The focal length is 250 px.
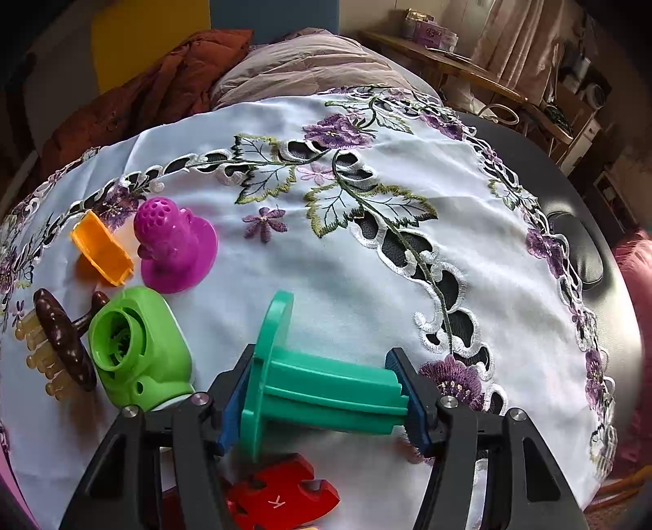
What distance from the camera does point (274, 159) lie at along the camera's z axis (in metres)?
0.18

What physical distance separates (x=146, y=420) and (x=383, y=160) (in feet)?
0.74

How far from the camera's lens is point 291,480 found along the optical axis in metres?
0.08

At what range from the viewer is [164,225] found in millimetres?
105

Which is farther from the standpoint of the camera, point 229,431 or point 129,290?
point 129,290

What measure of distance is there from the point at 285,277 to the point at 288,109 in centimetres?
19.8

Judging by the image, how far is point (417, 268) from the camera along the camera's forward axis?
14.5cm

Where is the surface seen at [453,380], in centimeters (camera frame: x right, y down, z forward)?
(7.0, 5.2, 11.6)

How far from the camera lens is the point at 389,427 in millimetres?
80

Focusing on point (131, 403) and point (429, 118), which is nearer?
point (131, 403)

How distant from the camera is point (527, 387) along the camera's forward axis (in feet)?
0.37

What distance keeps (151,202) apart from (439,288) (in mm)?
170

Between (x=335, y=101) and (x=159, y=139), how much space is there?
0.20m

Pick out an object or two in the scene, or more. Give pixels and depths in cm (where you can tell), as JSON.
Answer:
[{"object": "green housing", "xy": [138, 347], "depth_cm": 7.9}, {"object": "magenta cup", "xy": [175, 249], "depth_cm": 11.8}, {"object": "teal spool", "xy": [322, 391], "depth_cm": 8.1}, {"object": "brush", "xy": [61, 341]}]

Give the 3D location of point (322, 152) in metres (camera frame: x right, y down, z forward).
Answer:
(-0.002, -0.108, 0.184)

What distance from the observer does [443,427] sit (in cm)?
6.4

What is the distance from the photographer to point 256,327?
123 millimetres

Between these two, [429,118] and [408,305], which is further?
[429,118]
